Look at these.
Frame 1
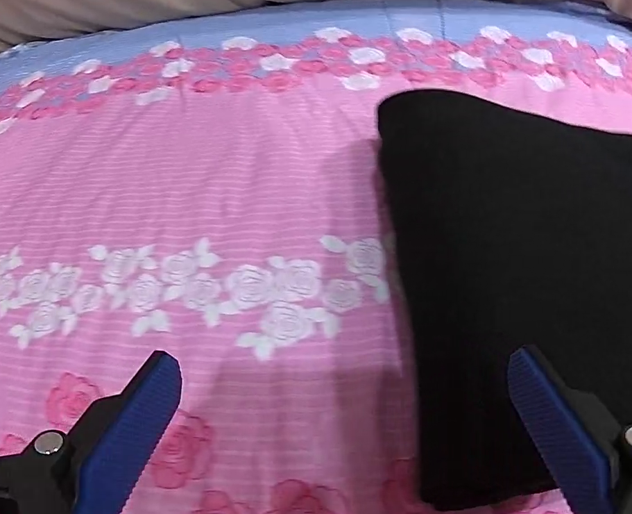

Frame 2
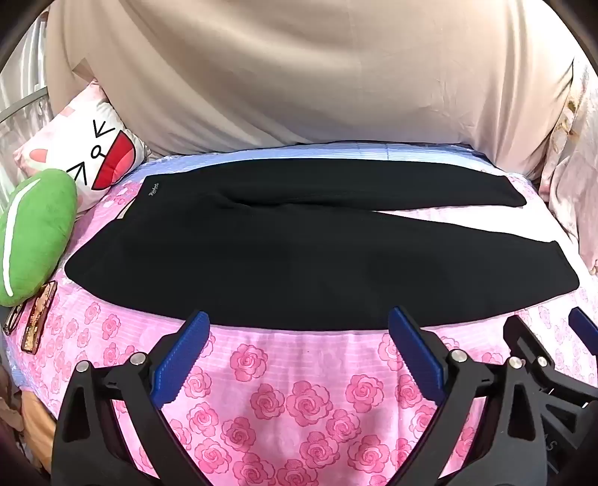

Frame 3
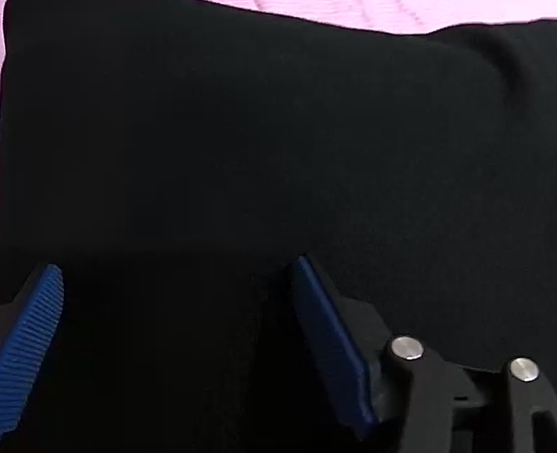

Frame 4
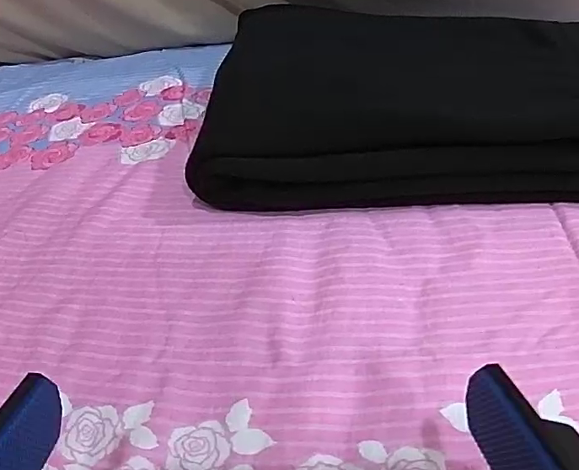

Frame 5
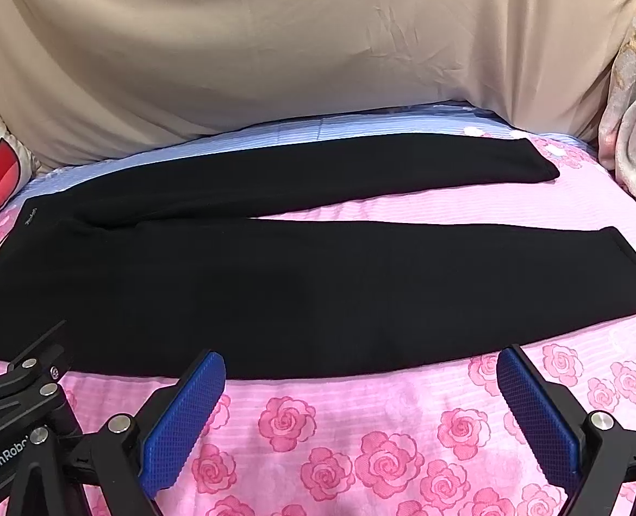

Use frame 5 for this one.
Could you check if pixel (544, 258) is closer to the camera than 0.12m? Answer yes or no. No.
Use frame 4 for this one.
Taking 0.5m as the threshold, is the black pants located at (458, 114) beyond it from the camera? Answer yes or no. No.
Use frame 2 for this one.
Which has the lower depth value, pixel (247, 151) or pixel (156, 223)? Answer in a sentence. I'd say pixel (156, 223).
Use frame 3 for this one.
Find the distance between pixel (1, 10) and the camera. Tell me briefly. Roughly 0.221m.
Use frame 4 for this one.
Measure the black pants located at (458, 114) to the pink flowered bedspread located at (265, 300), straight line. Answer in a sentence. It comes to 0.127m.
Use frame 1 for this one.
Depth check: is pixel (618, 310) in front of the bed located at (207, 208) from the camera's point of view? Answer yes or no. Yes.
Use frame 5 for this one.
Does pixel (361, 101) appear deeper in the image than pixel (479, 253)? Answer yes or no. Yes.
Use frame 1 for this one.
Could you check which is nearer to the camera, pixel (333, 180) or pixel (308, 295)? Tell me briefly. Closer: pixel (308, 295)
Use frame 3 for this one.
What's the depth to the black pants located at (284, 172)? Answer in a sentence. It's roughly 0.145m from the lens.
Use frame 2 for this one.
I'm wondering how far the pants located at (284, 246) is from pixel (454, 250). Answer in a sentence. I'd say 0.231m.
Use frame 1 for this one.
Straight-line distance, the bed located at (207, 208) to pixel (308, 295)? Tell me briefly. Roughly 0.093m in a straight line.
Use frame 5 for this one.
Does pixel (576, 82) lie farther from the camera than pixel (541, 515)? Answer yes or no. Yes.
